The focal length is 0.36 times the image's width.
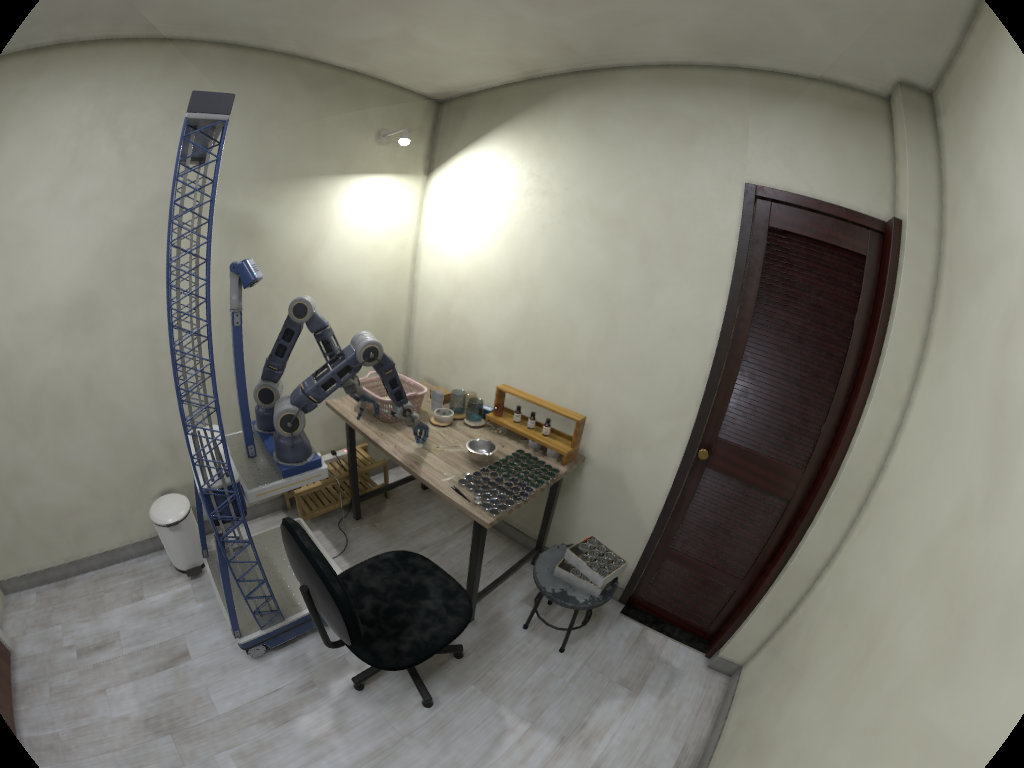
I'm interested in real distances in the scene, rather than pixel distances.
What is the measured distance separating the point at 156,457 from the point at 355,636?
153.5 centimetres

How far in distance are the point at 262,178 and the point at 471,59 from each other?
1166 mm

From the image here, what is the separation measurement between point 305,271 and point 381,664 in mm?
1797

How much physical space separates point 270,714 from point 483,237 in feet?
7.970

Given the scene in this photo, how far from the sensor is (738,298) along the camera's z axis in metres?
1.143

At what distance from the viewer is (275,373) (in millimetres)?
1201

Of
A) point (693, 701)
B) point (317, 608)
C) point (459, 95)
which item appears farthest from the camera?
point (459, 95)

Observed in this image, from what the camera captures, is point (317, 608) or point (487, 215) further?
point (487, 215)

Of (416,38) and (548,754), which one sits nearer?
(548,754)

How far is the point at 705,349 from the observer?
126.9 centimetres

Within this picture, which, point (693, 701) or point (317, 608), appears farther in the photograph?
point (693, 701)

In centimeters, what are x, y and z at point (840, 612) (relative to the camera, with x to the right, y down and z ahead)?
(100.2, 69.7, 63.7)

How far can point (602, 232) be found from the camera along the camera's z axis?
143.9 cm

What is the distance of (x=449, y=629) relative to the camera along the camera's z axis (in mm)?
999

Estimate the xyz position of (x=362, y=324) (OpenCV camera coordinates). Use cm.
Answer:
(-89.6, -35.7, 205.8)

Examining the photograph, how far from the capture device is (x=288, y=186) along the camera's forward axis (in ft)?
4.611

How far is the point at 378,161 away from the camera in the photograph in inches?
68.33

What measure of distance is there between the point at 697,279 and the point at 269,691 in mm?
2359

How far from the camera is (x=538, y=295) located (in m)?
1.697

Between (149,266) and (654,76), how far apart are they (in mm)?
2354

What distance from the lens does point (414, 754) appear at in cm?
80.4

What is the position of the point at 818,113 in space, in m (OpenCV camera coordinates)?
(1.144, -1.009, 0.751)

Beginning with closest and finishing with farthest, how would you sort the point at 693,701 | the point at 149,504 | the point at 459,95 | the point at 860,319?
the point at 860,319, the point at 693,701, the point at 149,504, the point at 459,95
